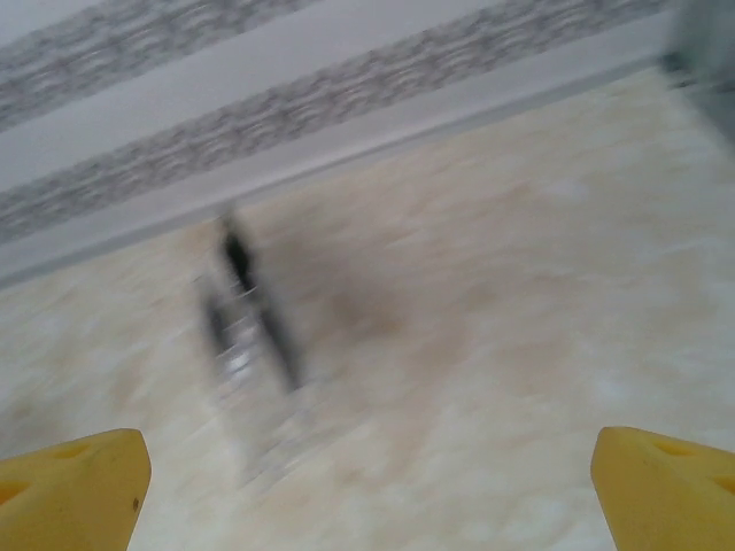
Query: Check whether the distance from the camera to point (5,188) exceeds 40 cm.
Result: yes
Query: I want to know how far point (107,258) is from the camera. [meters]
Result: 0.592 m
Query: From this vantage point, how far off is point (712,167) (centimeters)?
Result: 40.1 cm
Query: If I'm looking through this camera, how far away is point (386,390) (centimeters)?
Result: 37.4 cm
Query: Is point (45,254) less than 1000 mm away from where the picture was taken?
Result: yes
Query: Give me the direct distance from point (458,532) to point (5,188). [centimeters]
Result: 64.0 cm
